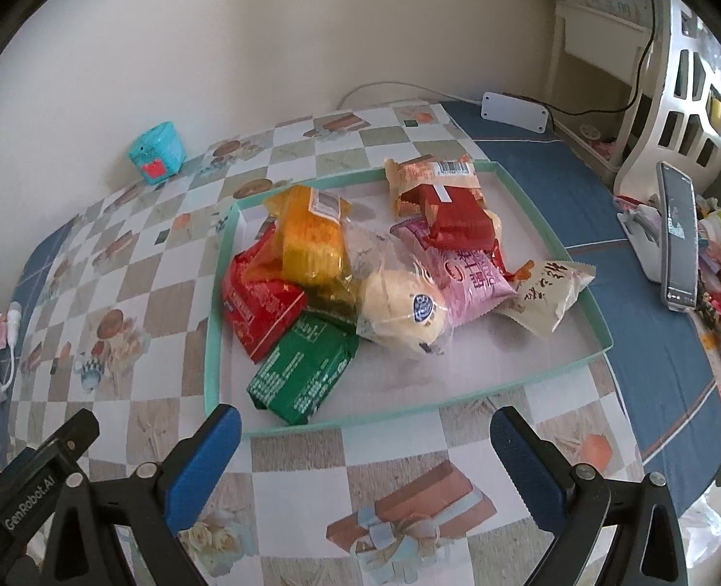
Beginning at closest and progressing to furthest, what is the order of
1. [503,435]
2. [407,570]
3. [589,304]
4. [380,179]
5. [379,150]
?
1. [503,435]
2. [407,570]
3. [589,304]
4. [380,179]
5. [379,150]

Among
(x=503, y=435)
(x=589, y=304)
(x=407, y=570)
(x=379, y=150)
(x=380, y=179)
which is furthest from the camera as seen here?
(x=379, y=150)

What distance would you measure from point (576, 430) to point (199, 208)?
46.2 centimetres

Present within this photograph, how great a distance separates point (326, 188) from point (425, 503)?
0.945 feet

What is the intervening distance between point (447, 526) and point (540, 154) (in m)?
0.468

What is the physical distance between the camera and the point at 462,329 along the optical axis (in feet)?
0.695

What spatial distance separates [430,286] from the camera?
16.7cm

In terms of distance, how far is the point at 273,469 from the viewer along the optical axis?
0.169m

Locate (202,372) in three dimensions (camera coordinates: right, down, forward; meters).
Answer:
(-0.128, 0.062, 0.214)

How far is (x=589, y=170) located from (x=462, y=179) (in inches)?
10.97

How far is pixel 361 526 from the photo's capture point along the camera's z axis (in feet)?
0.463

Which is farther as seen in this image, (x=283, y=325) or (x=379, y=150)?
(x=379, y=150)

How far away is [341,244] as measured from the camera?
17.9 centimetres

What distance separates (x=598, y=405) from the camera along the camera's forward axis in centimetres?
16.5

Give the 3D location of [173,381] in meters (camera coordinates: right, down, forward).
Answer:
(-0.160, 0.072, 0.211)

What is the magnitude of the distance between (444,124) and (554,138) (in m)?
0.198

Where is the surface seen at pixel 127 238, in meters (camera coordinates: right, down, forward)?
(-0.344, -0.089, 0.342)

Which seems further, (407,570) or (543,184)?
(543,184)

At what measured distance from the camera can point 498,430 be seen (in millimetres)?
91

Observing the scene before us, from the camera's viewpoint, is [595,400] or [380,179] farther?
[380,179]

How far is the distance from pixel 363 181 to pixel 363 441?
242 millimetres

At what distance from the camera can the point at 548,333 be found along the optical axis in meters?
0.167

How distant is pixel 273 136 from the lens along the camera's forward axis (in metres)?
0.431
